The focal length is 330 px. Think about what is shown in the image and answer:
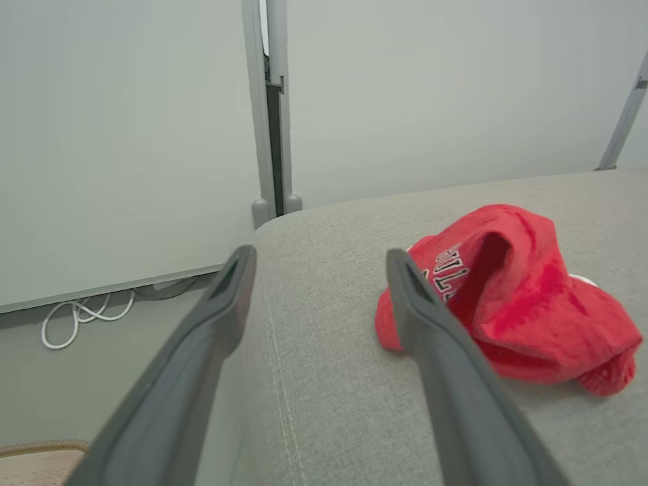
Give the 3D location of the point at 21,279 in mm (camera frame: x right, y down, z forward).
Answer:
(-647, 79, 678)

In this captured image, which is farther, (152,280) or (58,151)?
(152,280)

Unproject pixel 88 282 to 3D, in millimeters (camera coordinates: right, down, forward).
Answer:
(-533, 89, 732)

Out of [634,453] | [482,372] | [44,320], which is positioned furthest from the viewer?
[44,320]

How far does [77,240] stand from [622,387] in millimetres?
859

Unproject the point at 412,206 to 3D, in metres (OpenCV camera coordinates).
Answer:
(0.124, -0.051, 0.465)

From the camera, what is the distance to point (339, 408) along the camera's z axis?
23.2 cm

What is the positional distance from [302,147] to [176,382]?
27.76 inches

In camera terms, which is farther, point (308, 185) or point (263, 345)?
point (308, 185)

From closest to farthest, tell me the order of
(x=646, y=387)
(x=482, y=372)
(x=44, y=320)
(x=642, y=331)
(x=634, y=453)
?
(x=482, y=372) → (x=634, y=453) → (x=646, y=387) → (x=642, y=331) → (x=44, y=320)

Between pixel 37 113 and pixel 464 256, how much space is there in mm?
708

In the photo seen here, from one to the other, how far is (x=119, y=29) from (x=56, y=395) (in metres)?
0.67

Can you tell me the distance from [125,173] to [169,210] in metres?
0.11

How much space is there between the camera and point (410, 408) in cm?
22.2

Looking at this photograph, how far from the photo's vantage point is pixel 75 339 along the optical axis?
72.0cm

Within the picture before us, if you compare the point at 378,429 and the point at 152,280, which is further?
the point at 152,280

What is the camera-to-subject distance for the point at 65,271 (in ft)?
2.30

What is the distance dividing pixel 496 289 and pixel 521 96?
2.784 feet

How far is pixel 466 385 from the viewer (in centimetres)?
6.4

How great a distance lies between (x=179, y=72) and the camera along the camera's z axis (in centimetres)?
58.0

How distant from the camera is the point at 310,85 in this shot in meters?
0.66

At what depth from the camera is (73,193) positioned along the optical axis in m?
0.62

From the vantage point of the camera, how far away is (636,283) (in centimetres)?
31.2
